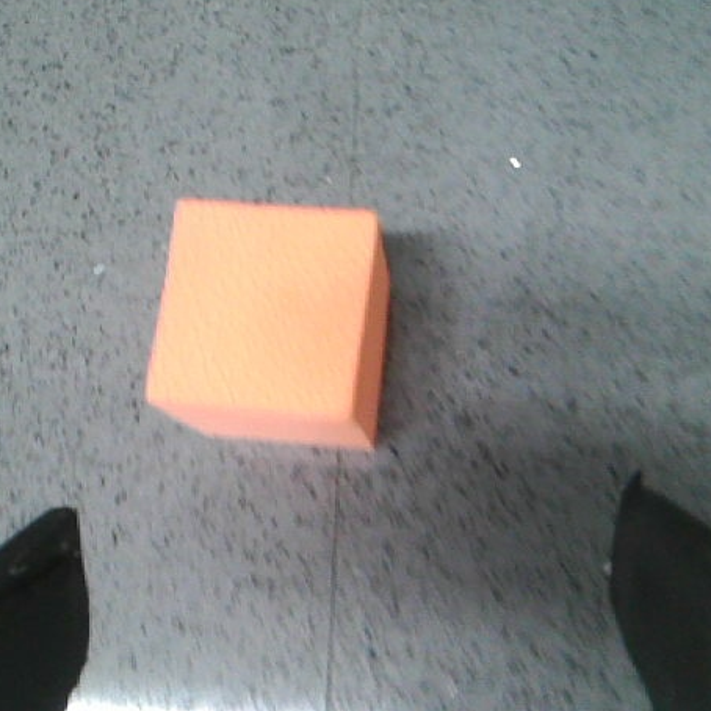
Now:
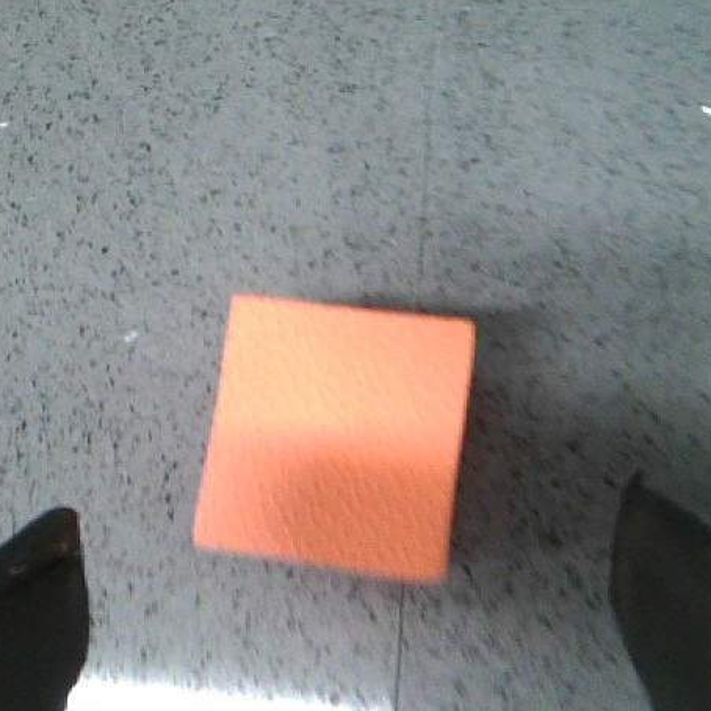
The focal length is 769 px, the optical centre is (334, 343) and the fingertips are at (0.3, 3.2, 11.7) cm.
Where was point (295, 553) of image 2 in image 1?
[230, 402]
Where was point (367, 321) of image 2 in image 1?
[288, 215]
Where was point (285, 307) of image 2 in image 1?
[221, 208]
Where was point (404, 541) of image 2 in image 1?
[319, 386]
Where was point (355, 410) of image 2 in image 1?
[278, 286]
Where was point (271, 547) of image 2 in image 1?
[211, 398]
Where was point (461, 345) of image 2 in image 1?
[366, 231]
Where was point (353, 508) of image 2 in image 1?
[276, 362]
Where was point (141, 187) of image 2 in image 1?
[107, 141]
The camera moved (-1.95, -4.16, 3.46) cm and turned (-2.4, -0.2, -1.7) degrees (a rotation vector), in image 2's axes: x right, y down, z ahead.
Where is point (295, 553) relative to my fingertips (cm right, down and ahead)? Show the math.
In image 1: (230, 402)
Lens distortion: small
With the camera's turn undone = (230, 402) rotated by (2.4, 0.2, 1.7) degrees = (232, 367)
Shift in y = 367 - 553 = -186 px
Pixels from centre = 367 - 343 = 24 px
Depth = (focal length × move down - pixels from centre × move ahead) / shift = (769 × (-4.16) - 24 × 3.46) / (-186) = (-3199.04 - 83.04) / (-186) = -3282.08 / (-186) = 17.6 cm
Right of the camera = (x - centre x) × depth / focal length = (295 - 334) × 17.6 / 769 = -0.9 cm
Down from the camera = (y - centre y) × depth / focal length = (553 - 343) × 17.6 / 769 = 4.8 cm
From the fingertips = (right, down, depth) - fingertips = (-0.9, 4.8, 17.6) - (0.3, 3.2, 11.7) = (-1.2, 1.6, 5.9) cm
Would the fingertips close on that exact spot? no
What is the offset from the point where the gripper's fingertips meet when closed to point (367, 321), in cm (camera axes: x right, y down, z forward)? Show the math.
In image 1: (288, 215)
Lens distortion: small
With the camera's turn undone = (288, 215) rotated by (2.4, 0.2, 1.7) degrees = (295, 180)
Shift in y = 180 - 321 = -141 px
Pixels from centre = 180 - 343 = -163 px
Depth = (focal length × move down - pixels from centre × move ahead) / shift = (769 × (-4.16) - (-163) × 3.46) / (-141) = (-3199.04 - (-563.98)) / (-141) = -2635.06 / (-141) = 18.7 cm
Right of the camera = (x - centre x) × depth / focal length = (367 - 334) × 18.7 / 769 = 0.8 cm
Down from the camera = (y - centre y) × depth / focal length = (321 - 343) × 18.7 / 769 = -0.5 cm
From the fingertips = (right, down, depth) - fingertips = (0.8, -0.5, 18.7) - (0.3, 3.2, 11.7) = (0.5, -3.7, 7.0) cm
Would the fingertips close on that exact spot? no
